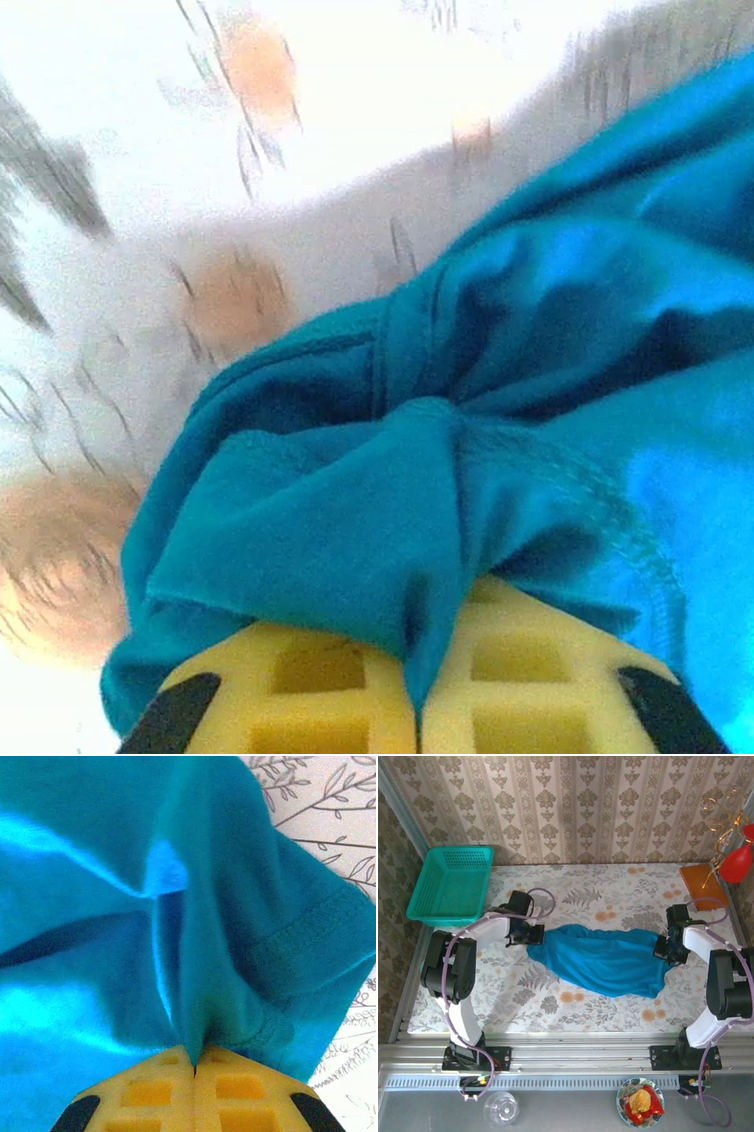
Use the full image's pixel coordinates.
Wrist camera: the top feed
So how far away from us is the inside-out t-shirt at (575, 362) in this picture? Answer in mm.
114 mm

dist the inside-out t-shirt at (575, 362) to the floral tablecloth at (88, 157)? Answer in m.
0.094 m

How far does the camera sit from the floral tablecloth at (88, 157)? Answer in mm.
108 mm

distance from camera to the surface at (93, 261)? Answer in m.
0.110 m

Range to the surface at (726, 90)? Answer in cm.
12.3 cm

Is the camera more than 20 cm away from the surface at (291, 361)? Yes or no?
No

